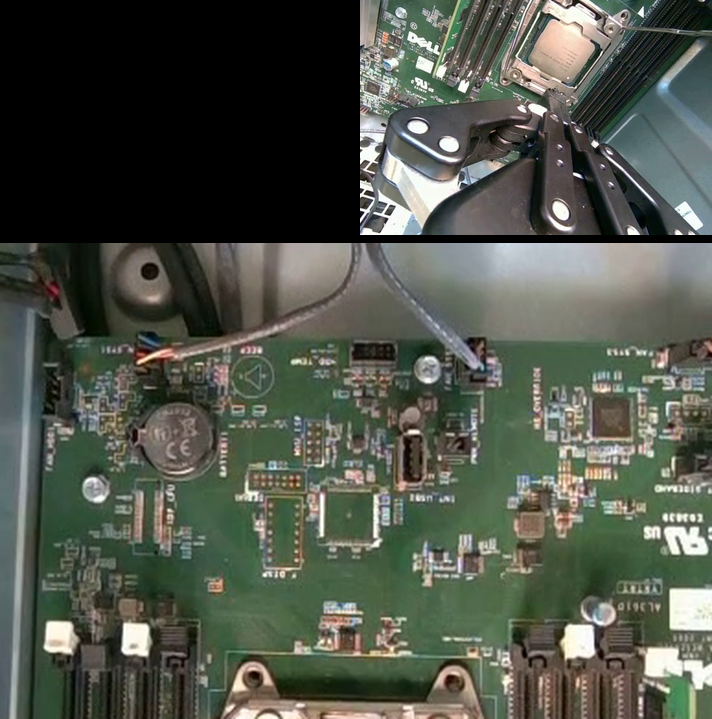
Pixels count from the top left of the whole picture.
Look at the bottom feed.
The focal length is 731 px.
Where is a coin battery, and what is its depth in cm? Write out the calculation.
Pixel: (173, 433)
Opposite edges: (137, 439), (216, 439)
Apparent size = 216 − 137 = 79 px
Real size ≈ 2.2 cm
Distance from the camera = focal length × real size ÷ apparent size = 731 × 2.2 ÷ 79 = 20.4 cm
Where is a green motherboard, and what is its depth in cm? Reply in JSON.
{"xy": [344, 522], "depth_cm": 20.6}
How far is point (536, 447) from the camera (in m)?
0.206
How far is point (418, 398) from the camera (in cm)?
20.8
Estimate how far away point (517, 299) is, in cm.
22.3
